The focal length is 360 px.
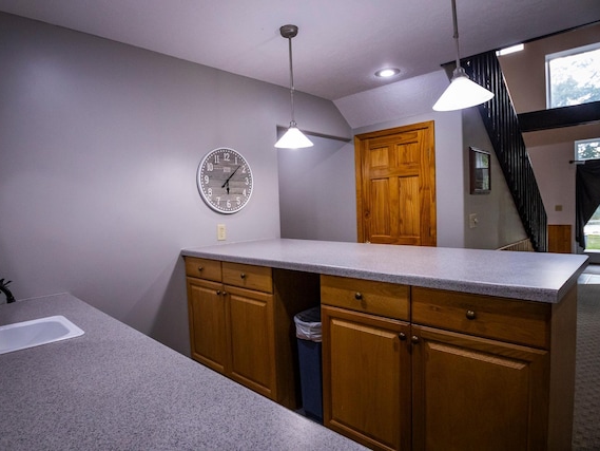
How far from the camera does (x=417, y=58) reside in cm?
274

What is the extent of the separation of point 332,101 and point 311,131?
0.48 meters

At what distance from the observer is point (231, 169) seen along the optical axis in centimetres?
287

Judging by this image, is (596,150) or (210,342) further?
(596,150)

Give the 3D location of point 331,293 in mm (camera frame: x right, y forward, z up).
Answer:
(150, 1745, -325)

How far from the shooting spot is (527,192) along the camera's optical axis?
496 cm

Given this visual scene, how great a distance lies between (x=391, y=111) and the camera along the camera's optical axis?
11.5 ft

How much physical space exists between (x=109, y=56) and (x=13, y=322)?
164 cm

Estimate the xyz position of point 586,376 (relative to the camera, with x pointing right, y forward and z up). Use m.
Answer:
(1.95, 2.52, -1.03)

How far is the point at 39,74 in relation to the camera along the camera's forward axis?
1947mm

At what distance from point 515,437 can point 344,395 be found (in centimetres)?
70

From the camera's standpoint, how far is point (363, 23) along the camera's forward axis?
215 cm

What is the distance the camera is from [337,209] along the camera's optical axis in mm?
4062

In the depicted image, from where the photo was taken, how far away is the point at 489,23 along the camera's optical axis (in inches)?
88.1

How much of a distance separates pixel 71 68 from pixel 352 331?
84.1 inches

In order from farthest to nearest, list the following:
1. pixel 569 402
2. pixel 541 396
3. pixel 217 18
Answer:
1. pixel 217 18
2. pixel 569 402
3. pixel 541 396

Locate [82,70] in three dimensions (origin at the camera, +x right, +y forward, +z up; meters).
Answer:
(-1.29, 2.11, 0.92)

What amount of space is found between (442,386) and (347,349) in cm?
44

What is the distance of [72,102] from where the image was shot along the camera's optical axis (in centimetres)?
206

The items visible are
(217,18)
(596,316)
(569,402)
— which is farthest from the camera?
(596,316)

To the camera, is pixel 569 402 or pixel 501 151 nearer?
pixel 569 402

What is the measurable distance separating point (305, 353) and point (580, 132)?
754 cm
